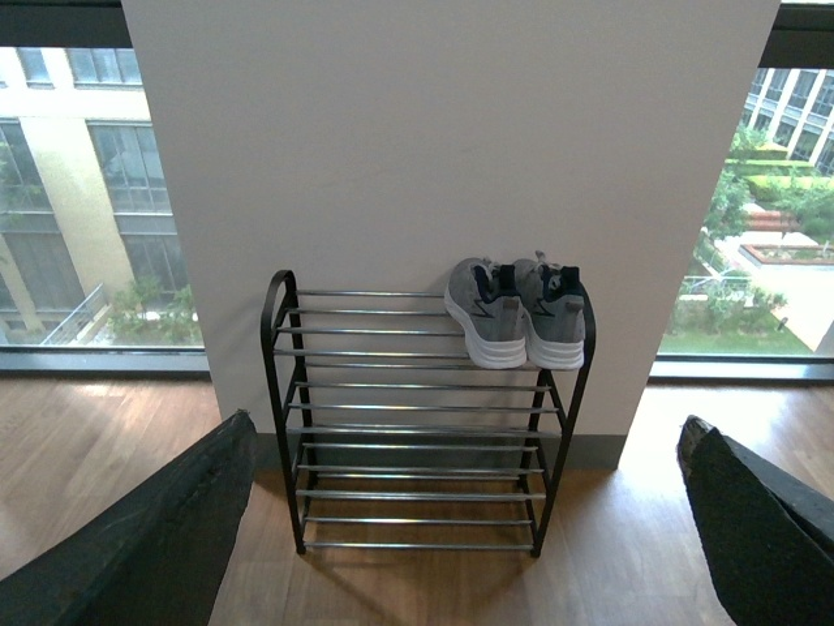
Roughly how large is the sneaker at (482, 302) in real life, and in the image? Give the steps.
Actual size ≈ 15.2 cm
Edge pixels: (479, 260), (488, 368)
Size in the image = √((488 − 479)² + (368 − 260)²) = 108 px
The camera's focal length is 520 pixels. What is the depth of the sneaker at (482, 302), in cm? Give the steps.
Depth = focal length × actual size ÷ size in the image = 520 × 15.2 ÷ 108 = 73.2 cm
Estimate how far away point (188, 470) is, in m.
0.081
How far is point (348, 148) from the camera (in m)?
0.706
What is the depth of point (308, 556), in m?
0.928
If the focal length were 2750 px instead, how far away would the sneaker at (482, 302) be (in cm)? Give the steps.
Depth = focal length × actual size ÷ size in the image = 2750 × 15.2 ÷ 108 = 387.0 cm
